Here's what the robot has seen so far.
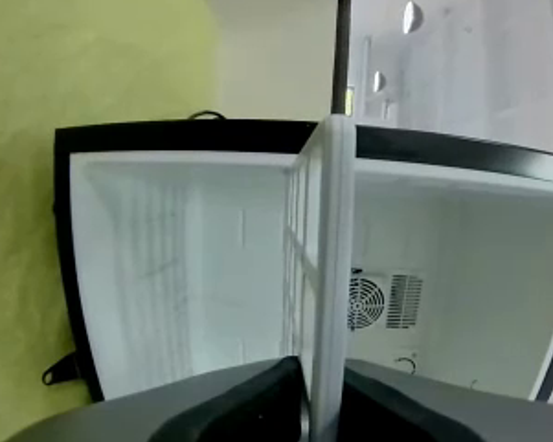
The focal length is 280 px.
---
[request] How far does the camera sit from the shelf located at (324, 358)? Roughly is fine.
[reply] 3 inches
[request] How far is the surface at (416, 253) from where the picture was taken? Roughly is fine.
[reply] 14 inches
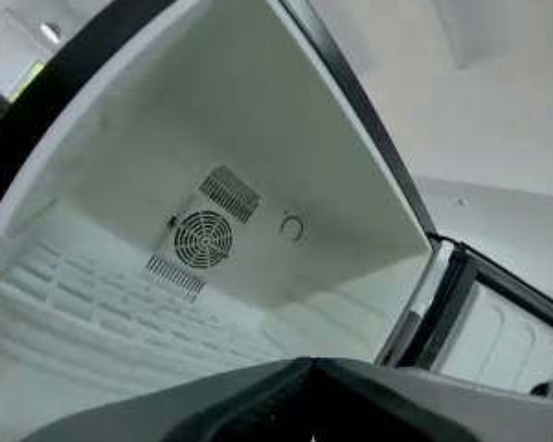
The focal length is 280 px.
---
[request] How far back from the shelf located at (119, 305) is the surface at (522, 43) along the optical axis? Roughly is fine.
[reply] 50 inches
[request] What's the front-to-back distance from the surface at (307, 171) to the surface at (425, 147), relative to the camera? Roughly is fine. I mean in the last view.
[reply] 66 inches
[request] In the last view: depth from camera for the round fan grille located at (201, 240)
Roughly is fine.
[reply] 15 inches
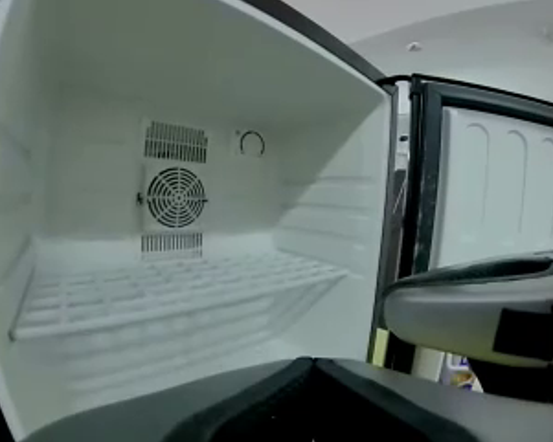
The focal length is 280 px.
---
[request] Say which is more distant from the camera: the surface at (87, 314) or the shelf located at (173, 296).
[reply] the shelf located at (173, 296)
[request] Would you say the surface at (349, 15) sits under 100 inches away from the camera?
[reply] yes
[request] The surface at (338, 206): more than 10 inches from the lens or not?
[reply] yes
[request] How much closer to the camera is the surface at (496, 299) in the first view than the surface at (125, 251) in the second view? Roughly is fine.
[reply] 4 inches
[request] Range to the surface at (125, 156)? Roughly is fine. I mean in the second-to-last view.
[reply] 12 inches
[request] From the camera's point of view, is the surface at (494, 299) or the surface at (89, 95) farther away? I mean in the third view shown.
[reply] the surface at (89, 95)
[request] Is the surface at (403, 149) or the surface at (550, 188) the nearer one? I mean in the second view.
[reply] the surface at (550, 188)
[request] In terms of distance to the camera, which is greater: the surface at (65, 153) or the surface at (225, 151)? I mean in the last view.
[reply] the surface at (225, 151)
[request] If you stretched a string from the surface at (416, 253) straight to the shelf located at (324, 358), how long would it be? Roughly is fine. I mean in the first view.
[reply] 14 inches
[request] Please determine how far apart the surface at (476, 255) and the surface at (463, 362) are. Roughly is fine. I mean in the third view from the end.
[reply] 6 inches
